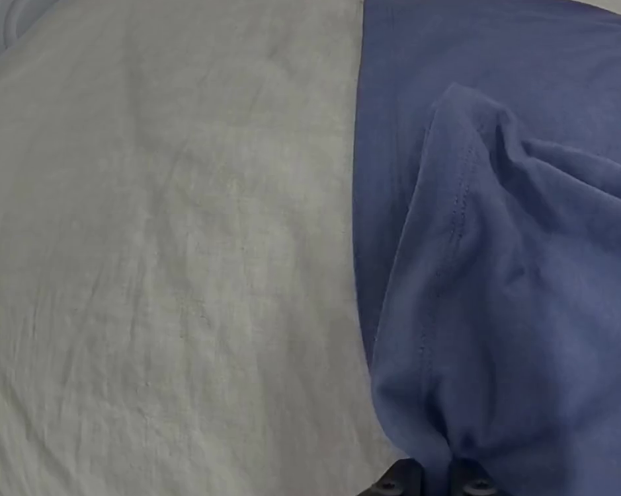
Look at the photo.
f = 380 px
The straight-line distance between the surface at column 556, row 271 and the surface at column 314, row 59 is 18cm.
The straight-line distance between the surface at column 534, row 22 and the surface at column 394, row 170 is 17cm.
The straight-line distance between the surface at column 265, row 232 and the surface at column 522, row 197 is 11cm.
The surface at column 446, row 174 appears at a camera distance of 14cm.
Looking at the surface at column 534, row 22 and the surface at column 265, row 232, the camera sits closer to the surface at column 265, row 232.
